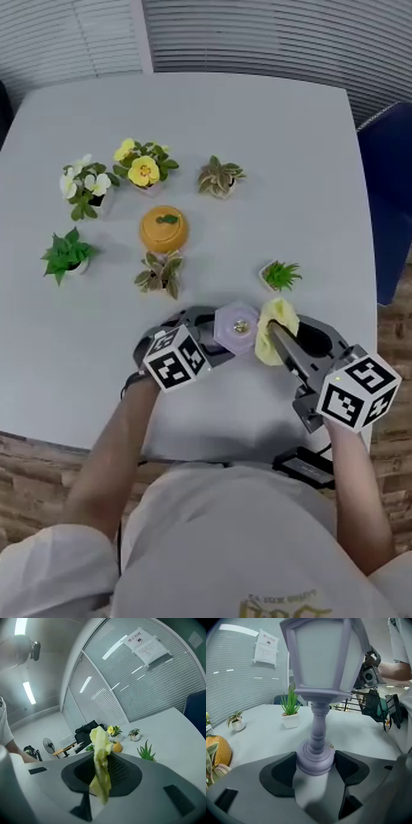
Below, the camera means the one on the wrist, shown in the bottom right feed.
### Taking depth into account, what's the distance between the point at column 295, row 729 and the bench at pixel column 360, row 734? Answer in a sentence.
The vector from the point at column 295, row 729 to the bench at pixel column 360, row 734 has a length of 213 mm.

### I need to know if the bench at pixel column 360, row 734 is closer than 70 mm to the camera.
no

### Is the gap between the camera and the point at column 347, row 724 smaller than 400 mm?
yes

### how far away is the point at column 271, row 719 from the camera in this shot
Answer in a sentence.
The distance from the camera to the point at column 271, row 719 is 262 mm.

